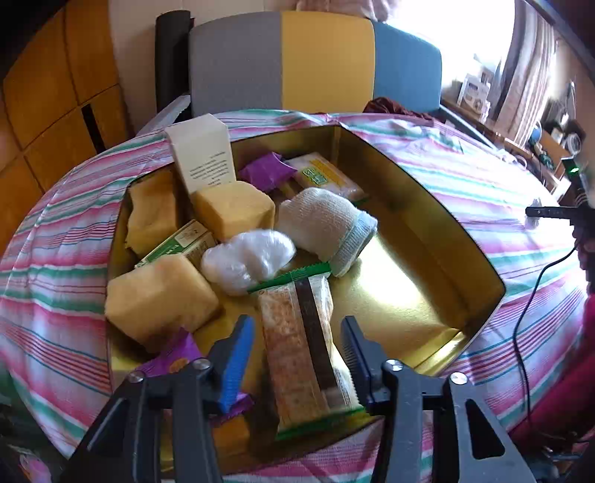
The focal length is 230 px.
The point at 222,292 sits seven inches from the camera.
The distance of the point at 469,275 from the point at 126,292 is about ten inches.
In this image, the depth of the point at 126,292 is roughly four inches.
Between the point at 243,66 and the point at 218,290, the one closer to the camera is the point at 218,290.
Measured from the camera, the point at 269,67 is twenty-five inches away.
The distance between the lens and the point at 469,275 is six inches.
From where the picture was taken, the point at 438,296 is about seven inches away.
